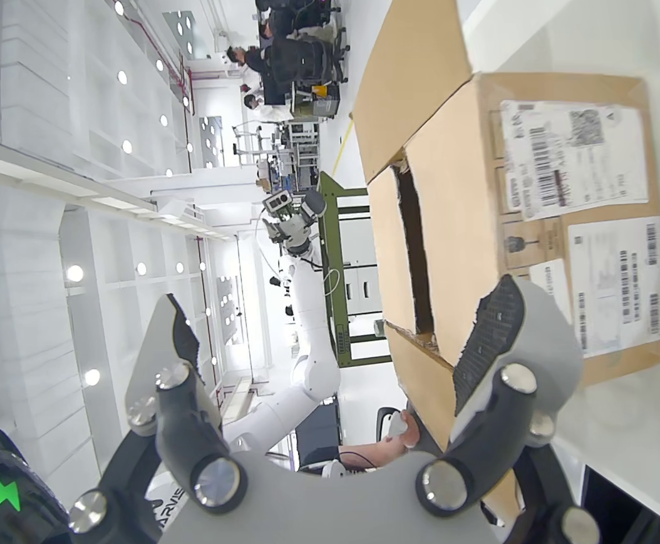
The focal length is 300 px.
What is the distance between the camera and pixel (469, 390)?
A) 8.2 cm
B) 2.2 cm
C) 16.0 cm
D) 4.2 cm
A)
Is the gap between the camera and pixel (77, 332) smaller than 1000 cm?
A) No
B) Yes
B)
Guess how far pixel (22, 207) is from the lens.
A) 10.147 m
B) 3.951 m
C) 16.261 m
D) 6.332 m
B)
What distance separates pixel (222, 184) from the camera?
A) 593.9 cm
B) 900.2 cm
A)
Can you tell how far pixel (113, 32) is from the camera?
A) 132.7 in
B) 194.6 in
B)
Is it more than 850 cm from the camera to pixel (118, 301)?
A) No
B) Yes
A)
